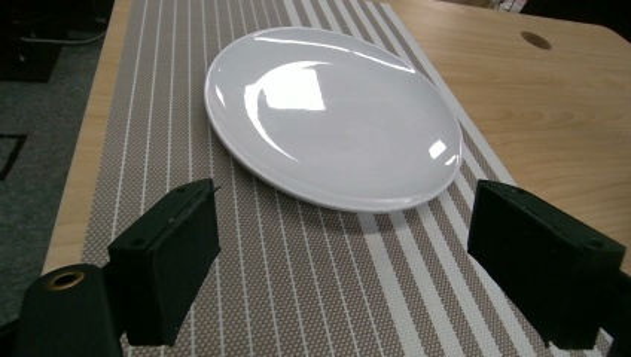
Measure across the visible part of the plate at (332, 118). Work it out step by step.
True size ≈ 19.3 cm
Opposite edges: (207, 78), (460, 163)
Apparent size = √((460 - 207)² + (163 - 78)²) = 267 px
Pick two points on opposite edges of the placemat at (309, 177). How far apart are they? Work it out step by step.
True size ≈ 29.8 cm
Opposite edges: (98, 177), (509, 177)
Apparent size = 509 - 98 = 411 px
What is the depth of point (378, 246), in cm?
19.9
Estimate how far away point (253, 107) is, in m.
0.240
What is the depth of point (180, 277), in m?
0.069
